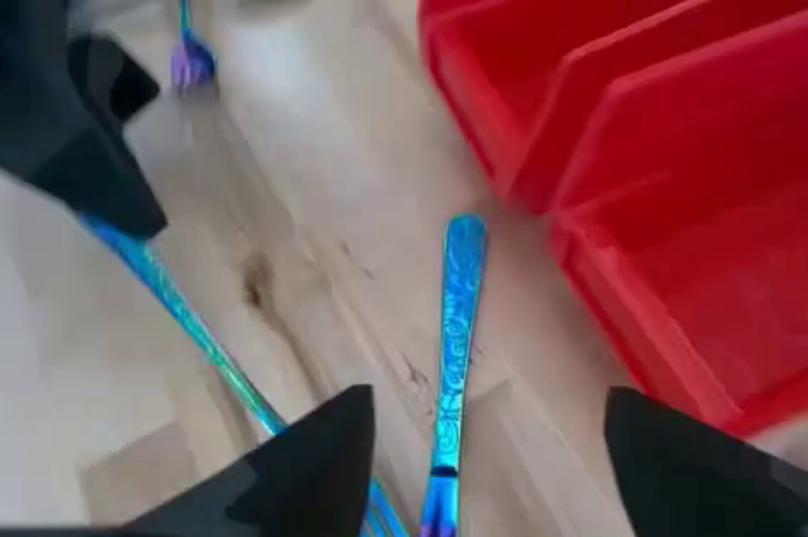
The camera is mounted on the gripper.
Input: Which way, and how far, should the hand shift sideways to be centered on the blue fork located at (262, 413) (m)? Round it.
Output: left by 0.09 meters
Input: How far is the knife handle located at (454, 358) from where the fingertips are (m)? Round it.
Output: 0.13 meters
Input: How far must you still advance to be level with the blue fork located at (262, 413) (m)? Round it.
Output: 0.11 meters
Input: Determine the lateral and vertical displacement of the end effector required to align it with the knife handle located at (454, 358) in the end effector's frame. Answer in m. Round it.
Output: left by 0.01 meters / down by 0.05 meters
